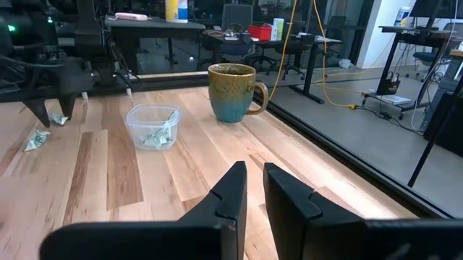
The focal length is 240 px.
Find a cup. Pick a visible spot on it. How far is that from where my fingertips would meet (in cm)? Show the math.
Where the fingertips would meet: at (258, 170), depth: about 10.9 cm
Cup: at (234, 84), depth: about 46.4 cm
Forward = object depth - fingertip depth = 46.4 - 10.9 = 35.5 cm
Right of the fingertips: about -1.3 cm
Down from the fingertips: about -11.0 cm
Total distance = sqrt(forward^2 + right^2 + down^2) = sqrt(35.5^2 + (-1.3)^2 + (-11.0)^2) = 37.2 cm
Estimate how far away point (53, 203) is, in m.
0.294
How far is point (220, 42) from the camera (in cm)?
241.1
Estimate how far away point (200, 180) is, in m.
0.353
